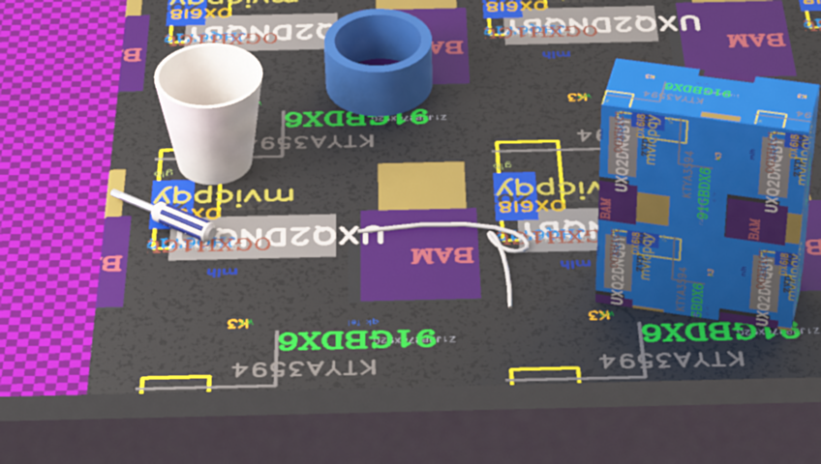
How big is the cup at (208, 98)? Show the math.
Physical span ~ 11.9 cm
Endpoints: (208, 43), (208, 184)
Apparent span = 184 - 43 = 141 px
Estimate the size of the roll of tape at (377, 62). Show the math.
Physical span ~ 9.2 cm
Endpoints: (325, 63), (431, 61)
Apparent span = sqrt((431 - 325)**2 + (63 - 61)**2) = 106 px
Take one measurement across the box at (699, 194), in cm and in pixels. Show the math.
Physical span ~ 16.2 cm
Endpoints: (599, 181), (807, 208)
Apparent span = sqrt((807 - 599)**2 + (208 - 181)**2) = 210 px
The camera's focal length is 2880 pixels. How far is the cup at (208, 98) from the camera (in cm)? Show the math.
Distance = focal length * physical span / apparent span = 2880 * 11.9 / 141 = 243.1 cm
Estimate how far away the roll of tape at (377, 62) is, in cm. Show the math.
Distance = focal length * physical span / apparent span = 2880 * 9.2 / 106 = 250.0 cm
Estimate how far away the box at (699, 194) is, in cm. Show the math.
Distance = focal length * physical span / apparent span = 2880 * 16.2 / 210 = 222.2 cm
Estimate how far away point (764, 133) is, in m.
2.170
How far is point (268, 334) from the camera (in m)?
2.296
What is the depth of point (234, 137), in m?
2.409
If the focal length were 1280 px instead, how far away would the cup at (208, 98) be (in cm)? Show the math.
Distance = focal length * physical span / apparent span = 1280 * 11.9 / 141 = 108.0 cm
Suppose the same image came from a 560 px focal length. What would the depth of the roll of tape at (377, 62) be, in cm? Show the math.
Distance = focal length * physical span / apparent span = 560 * 9.2 / 106 = 48.6 cm
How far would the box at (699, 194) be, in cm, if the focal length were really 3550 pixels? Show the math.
Distance = focal length * physical span / apparent span = 3550 * 16.2 / 210 = 273.9 cm
